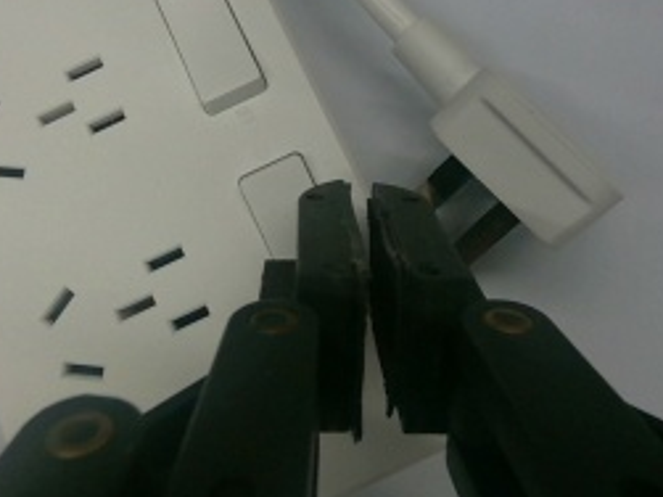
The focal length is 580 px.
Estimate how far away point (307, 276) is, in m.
0.074
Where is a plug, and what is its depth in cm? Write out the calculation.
Pixel: (513, 149)
Endpoints: (399, 39), (590, 222)
Apparent span = √((590 - 399)² + (222 - 39)²) = 265 px
Actual span ≈ 5.1 cm
Depth = focal length × actual span / apparent span = 580 × 5.1 / 265 = 11.2 cm
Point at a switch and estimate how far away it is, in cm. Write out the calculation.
Pixel: (212, 46)
Endpoints: (179, 57), (239, 30)
Apparent span = √((239 - 179)² + (57 - 30)²) = 66 px
Actual span ≈ 1.4 cm
Depth = focal length × actual span / apparent span = 580 × 1.4 / 66 = 12.3 cm
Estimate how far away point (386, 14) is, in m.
0.121
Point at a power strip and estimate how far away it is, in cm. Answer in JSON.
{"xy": [117, 154], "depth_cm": 11.7}
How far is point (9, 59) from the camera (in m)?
0.122
